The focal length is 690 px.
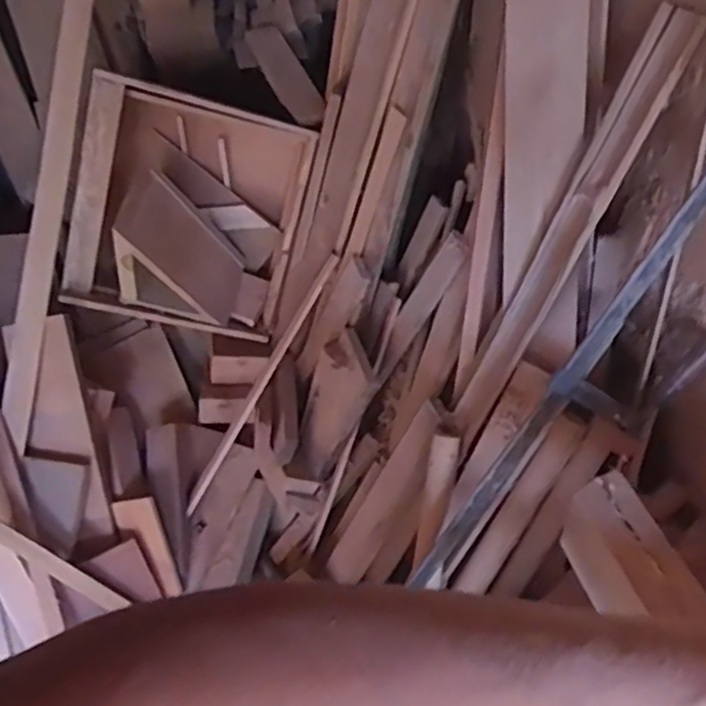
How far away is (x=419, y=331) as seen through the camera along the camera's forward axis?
132.8 centimetres

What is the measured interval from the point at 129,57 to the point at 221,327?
0.678 m

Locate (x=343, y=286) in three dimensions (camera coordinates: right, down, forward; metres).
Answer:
(-0.018, -0.130, 1.347)

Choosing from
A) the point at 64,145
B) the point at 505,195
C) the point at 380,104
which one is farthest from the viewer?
the point at 64,145

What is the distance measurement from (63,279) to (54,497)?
0.420m

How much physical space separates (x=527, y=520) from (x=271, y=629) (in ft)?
3.029

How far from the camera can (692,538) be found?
96.6 centimetres

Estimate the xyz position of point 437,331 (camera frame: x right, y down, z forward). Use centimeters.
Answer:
(15.8, -3.9, 129.1)

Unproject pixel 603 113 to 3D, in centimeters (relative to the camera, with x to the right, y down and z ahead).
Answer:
(34.6, -33.0, 95.2)

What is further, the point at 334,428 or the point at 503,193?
the point at 334,428

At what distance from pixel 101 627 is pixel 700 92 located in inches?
35.73

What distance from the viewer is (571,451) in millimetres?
1062

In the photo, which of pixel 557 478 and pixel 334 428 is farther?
pixel 334 428

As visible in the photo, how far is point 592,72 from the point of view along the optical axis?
95.8cm

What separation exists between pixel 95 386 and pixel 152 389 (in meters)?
0.137

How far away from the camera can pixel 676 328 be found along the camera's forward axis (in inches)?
40.89

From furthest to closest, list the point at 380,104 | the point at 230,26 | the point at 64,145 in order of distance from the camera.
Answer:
the point at 230,26
the point at 64,145
the point at 380,104

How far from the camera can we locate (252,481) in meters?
1.413

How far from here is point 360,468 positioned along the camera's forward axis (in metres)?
1.439

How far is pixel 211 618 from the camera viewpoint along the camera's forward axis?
25.9 centimetres

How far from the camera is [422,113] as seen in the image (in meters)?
1.189

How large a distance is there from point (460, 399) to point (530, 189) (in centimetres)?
36.7

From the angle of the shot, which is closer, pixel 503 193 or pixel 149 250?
pixel 503 193
